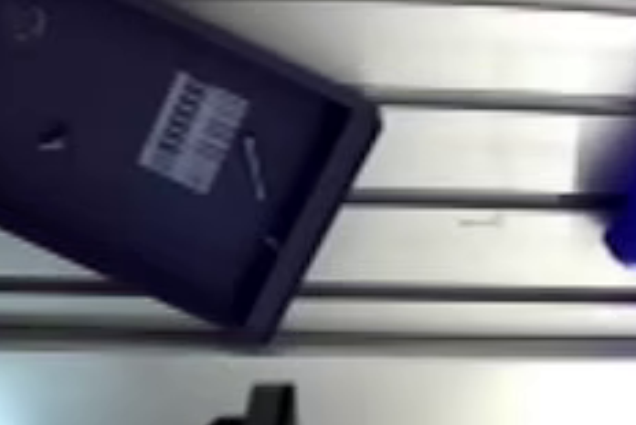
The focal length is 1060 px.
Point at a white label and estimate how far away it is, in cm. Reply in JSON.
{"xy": [201, 116], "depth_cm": 48.4}
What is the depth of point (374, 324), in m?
0.539
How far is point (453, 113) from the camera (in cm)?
49.4
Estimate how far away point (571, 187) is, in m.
0.510
